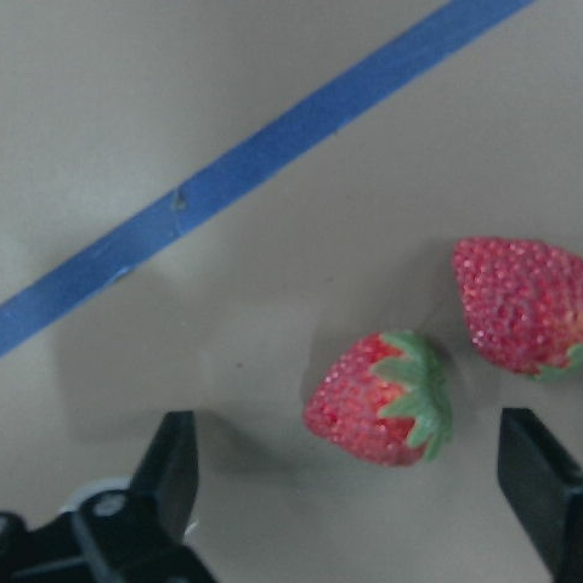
Q: Operator question: how far should I jog the arm left/right and up/down to center on the strawberry at (x=379, y=406)? Round it.
A: right: 1 centimeter and up: 2 centimeters
Q: Guess how far the strawberry at (x=379, y=406) is from the lens.
(1) 7 centimeters
(2) 12 centimeters
(3) 22 centimeters
A: (2) 12 centimeters
